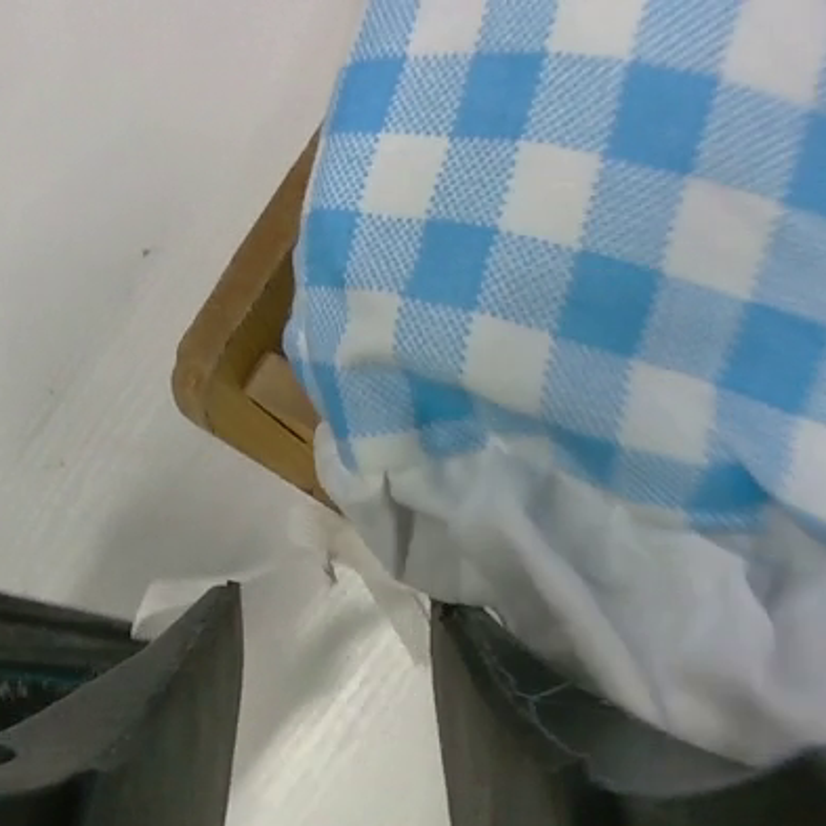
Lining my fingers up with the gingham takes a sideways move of 4.2cm right.
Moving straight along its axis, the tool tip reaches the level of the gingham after 0.6cm.
